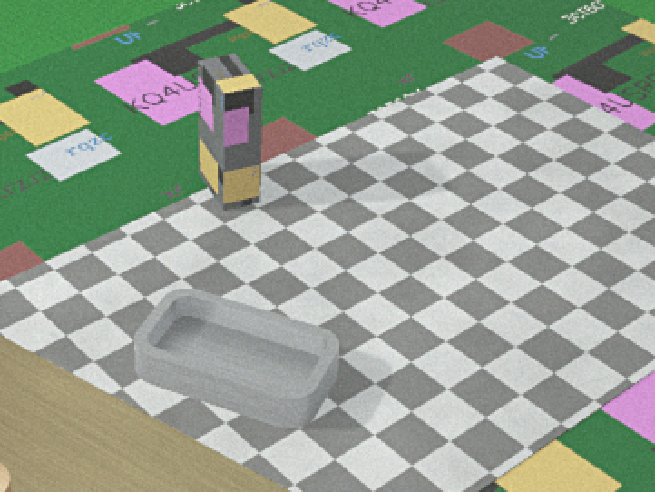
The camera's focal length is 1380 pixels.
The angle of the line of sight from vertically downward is 53°.
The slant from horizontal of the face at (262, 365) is 0°.
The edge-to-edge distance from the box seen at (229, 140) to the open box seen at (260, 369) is 9.8 cm.
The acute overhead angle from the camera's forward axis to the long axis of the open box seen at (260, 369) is 70°.
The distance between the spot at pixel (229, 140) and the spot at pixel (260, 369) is 15.3 cm.
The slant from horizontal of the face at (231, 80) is 0°.
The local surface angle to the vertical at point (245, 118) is 0°.
